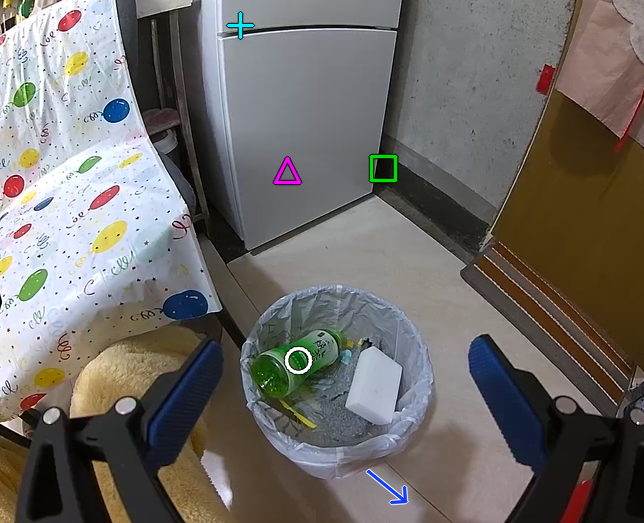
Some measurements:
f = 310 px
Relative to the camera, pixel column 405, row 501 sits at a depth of 46 cm.
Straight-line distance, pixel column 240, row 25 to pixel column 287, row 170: 39 cm.
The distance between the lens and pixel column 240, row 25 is 43 cm.
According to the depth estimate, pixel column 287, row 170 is 76 cm from the camera.
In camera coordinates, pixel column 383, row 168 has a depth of 107 cm.
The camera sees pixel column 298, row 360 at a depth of 41 cm.
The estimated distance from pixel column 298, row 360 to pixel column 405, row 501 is 40 cm.
